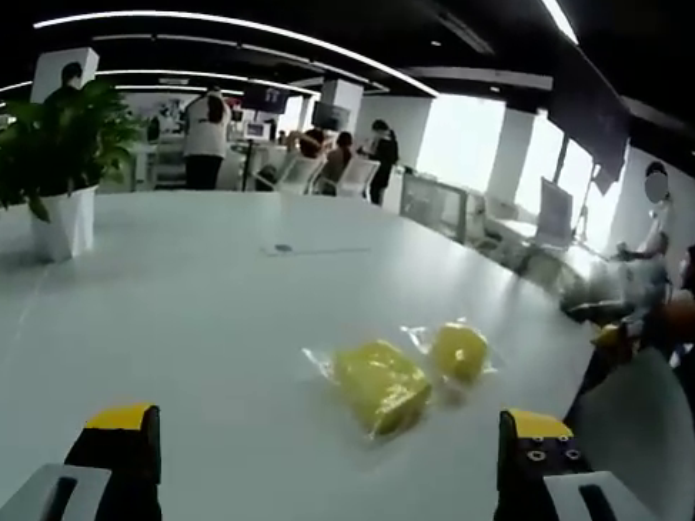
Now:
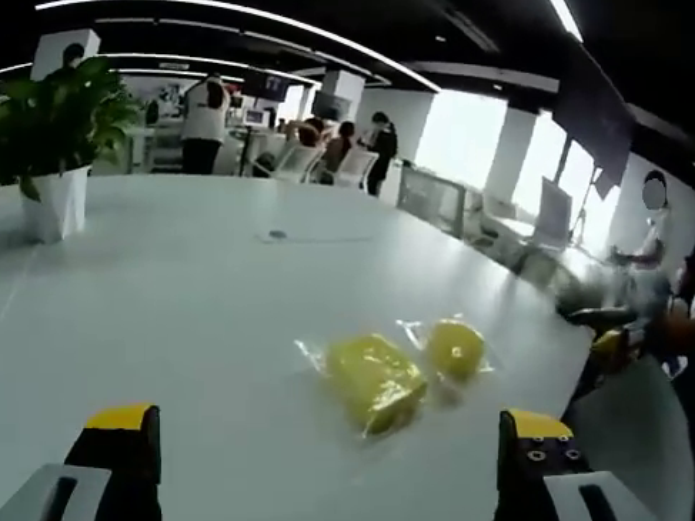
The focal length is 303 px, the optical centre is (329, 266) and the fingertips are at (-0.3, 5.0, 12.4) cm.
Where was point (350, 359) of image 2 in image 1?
[356, 365]
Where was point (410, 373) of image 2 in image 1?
[415, 376]
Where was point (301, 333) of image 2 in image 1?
[307, 341]
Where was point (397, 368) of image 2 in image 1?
[402, 372]
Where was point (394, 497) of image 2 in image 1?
[402, 496]
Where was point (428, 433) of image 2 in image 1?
[434, 434]
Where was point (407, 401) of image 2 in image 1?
[413, 404]
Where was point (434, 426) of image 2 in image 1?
[440, 426]
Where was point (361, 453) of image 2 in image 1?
[368, 455]
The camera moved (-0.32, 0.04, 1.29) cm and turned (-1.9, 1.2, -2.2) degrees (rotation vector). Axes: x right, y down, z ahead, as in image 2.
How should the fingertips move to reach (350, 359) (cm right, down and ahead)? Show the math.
Same point in image 1: (356, 365)
Lens distortion: small
Without the rotation = (356, 365) rotated by (1.9, -1.2, 2.2) degrees = (346, 355)
Parallax in x = 346 - 350 = -4 px, too small to triangulate
Depth: about 28.2 cm
Right of the camera: about 2.0 cm
Down from the camera: about 9.0 cm
From the fingertips = (right, down, depth) - fingertips = (2.0, 9.0, 28.2) - (-0.3, 5.0, 12.4) = (2.3, 4.0, 15.8) cm
If I closed now, would that point be between the fingertips? no
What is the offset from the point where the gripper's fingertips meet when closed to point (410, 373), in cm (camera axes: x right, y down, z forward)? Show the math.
Same point in image 1: (415, 376)
Lens distortion: small
Without the rotation = (415, 376) rotated by (1.9, -1.2, 2.2) degrees = (403, 367)
Parallax in x = 403 - 410 = -7 px, too small to triangulate
Depth: about 28.3 cm
Right of the camera: about 8.1 cm
Down from the camera: about 10.7 cm
From the fingertips = (right, down, depth) - fingertips = (8.1, 10.7, 28.3) - (-0.3, 5.0, 12.4) = (8.4, 5.7, 15.9) cm
If I closed now, would that point be between the fingertips? no
